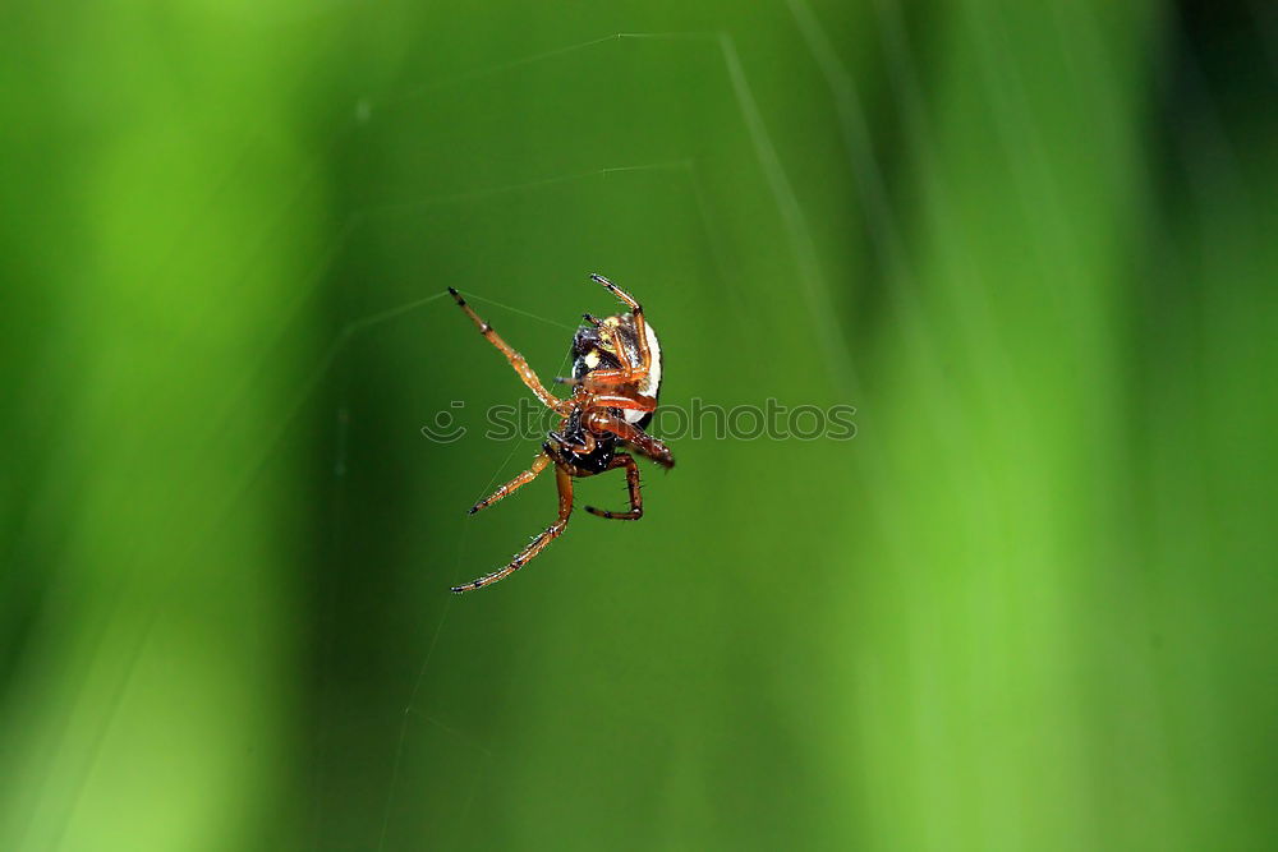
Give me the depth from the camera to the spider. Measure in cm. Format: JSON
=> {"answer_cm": 5.5}
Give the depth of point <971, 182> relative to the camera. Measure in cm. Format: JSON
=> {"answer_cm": 5.1}
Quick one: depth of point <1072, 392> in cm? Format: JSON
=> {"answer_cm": 4.8}
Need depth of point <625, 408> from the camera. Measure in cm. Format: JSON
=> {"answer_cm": 5.6}
